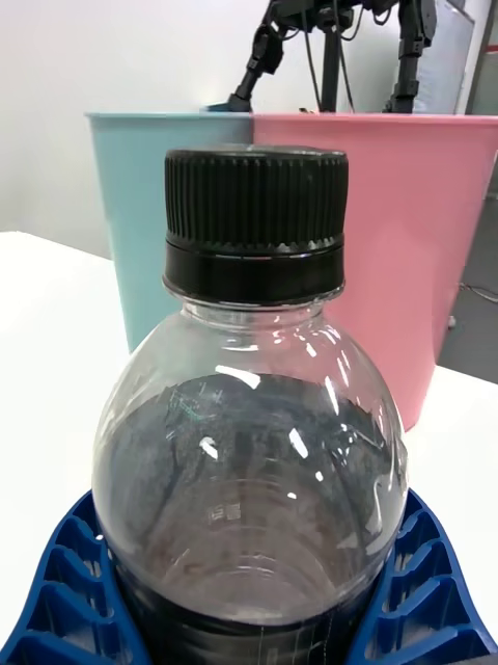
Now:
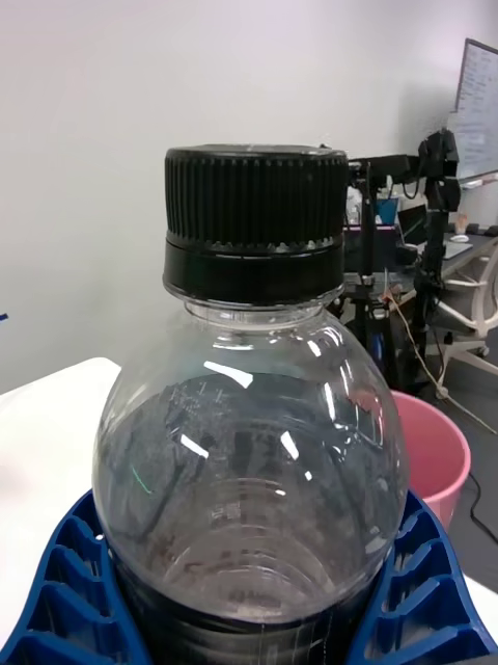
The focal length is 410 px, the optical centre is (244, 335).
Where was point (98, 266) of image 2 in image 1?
[17, 161]
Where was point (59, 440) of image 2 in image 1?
out of view
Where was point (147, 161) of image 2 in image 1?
[75, 40]
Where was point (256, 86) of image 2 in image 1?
out of view
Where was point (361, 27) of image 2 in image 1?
out of view
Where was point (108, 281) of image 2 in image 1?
[30, 182]
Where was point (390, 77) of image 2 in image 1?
hidden
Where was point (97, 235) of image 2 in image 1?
[14, 122]
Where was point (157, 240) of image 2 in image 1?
[88, 142]
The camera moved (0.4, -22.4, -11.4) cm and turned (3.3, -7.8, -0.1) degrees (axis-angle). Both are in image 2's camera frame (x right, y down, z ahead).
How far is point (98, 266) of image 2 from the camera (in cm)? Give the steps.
Same point in image 1: (17, 161)
Lens distortion: too large to triangulate
Depth by eye ~ 152.8 cm
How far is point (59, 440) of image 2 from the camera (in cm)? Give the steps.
Same point in image 1: out of view, so can't triangulate
Depth by eye ~ 74.2 cm
